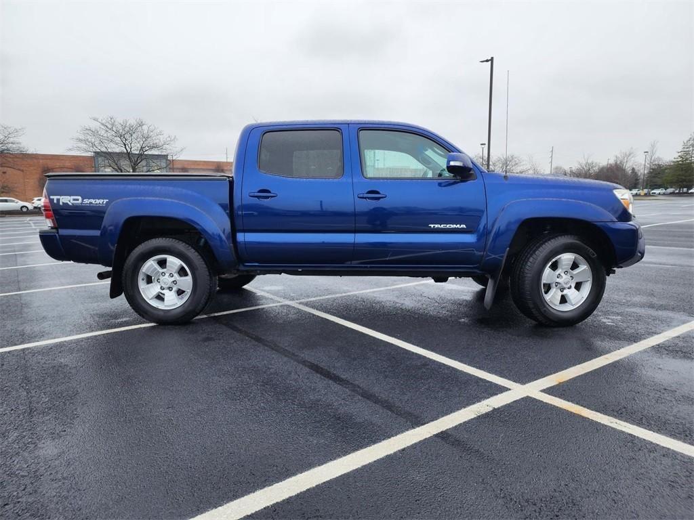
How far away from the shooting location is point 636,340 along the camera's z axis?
4059 millimetres

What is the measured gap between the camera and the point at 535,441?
2402 millimetres

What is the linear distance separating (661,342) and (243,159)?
4.29 m

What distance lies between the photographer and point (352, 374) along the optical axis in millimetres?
3312

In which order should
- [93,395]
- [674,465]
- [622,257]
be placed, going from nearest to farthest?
[674,465]
[93,395]
[622,257]

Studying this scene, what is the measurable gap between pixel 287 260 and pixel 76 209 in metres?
2.16

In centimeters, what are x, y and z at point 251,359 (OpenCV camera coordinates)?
(-79, 82, 367)

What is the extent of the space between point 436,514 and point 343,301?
3.90 meters

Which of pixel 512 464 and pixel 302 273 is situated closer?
pixel 512 464

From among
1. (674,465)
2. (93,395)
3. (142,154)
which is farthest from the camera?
(142,154)

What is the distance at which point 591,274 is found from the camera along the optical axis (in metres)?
4.39

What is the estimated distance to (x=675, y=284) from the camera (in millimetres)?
6527

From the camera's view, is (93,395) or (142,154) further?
(142,154)

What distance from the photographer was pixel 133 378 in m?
3.29

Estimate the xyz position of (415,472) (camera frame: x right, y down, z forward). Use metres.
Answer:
(0.33, 1.03, 2.13)

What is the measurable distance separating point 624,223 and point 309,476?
12.7 feet

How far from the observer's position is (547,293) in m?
4.42

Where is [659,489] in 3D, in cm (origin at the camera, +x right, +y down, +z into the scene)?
(141, 104, 200)

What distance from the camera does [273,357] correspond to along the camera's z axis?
371 cm

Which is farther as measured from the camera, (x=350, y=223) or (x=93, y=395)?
(x=350, y=223)

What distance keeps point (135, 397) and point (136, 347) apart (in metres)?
1.09

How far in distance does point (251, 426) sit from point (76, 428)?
1.02m

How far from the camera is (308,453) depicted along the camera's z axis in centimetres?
230
